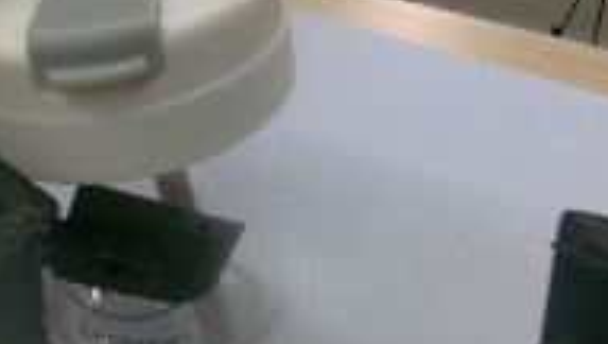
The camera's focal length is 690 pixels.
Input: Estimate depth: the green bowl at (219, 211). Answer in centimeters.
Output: The camera can't see the green bowl from here.
Input: How far into the scene is point (590, 11), counting from the camera, in centimeters?
Output: Point (590, 11) appears at a camera distance of 142.1 cm.
